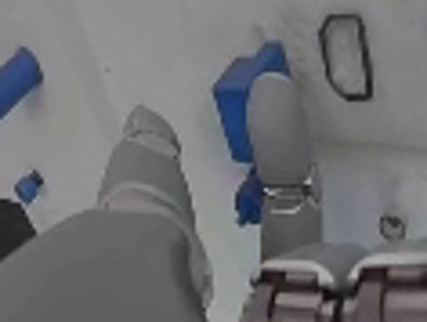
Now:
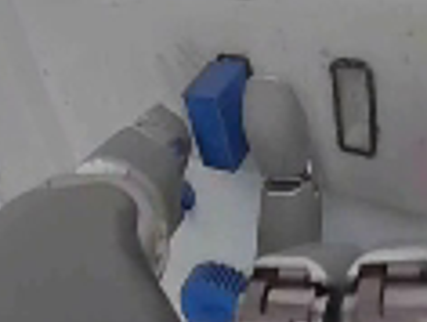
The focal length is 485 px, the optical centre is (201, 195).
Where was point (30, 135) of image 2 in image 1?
[89, 140]
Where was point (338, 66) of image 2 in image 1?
out of view
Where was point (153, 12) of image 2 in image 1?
out of view
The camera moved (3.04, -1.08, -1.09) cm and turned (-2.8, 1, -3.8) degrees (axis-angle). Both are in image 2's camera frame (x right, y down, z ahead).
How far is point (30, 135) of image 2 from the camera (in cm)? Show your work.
Same point in image 1: (89, 140)
Lens distortion: too large to triangulate
Depth by eye ≈ 22.7 cm
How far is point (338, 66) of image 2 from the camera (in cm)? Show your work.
Same point in image 1: out of view, so can't triangulate
Depth by eye ≈ 11.6 cm
